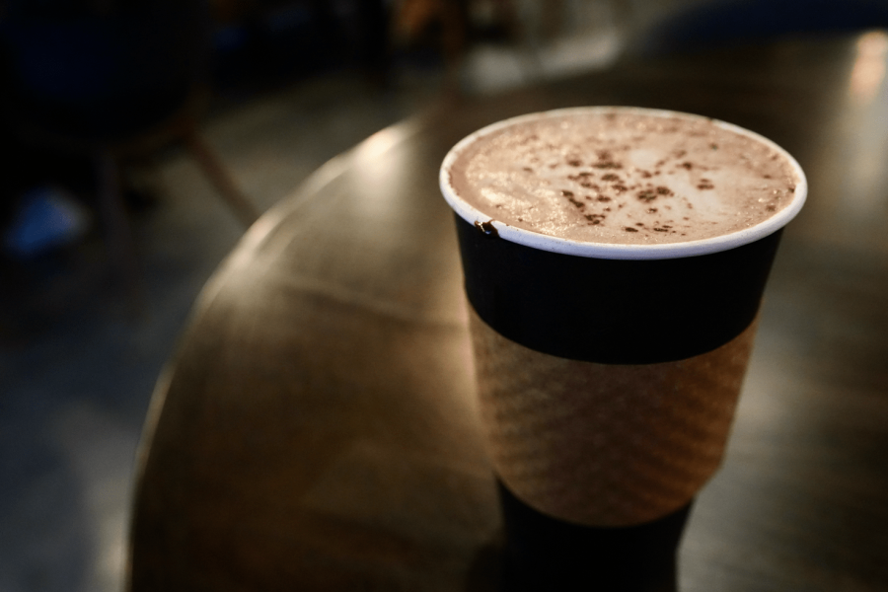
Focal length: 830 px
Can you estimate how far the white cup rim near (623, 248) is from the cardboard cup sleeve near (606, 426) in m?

About 0.055 meters.

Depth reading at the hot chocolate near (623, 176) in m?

About 0.239 meters.

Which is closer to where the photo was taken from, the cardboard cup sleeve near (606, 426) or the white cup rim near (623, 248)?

The white cup rim.

